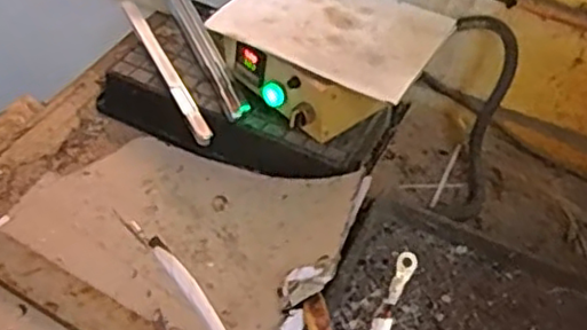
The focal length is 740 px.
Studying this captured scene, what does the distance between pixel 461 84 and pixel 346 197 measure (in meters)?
0.336

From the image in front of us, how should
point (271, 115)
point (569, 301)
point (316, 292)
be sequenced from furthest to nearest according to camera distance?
point (271, 115) > point (569, 301) > point (316, 292)

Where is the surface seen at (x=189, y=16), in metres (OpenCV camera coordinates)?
(-0.149, -0.212, 1.056)

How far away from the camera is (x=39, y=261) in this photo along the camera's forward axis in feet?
2.630

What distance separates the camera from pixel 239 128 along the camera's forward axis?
3.053 feet

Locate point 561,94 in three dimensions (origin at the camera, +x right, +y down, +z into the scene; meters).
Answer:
(0.352, -0.092, 0.994)

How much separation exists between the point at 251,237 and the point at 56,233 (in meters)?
0.231

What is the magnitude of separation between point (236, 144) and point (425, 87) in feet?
0.988

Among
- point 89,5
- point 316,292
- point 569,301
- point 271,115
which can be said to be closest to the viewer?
point 316,292

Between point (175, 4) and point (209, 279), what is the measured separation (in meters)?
0.449

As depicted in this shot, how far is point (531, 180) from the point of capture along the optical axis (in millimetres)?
992

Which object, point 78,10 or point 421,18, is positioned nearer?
point 421,18

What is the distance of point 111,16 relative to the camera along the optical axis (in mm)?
1467

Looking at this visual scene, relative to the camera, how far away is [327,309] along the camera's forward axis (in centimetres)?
74.5

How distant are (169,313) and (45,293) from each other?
135 millimetres

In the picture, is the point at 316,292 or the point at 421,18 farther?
the point at 421,18

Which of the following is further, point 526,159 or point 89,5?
point 89,5

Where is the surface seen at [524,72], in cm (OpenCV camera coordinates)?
(30.3, -12.0, 98.8)

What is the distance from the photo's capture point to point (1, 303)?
0.774 meters

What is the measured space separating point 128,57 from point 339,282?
0.448m

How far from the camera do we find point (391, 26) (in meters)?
0.939

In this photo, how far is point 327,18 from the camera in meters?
0.942

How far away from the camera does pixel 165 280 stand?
2.649ft
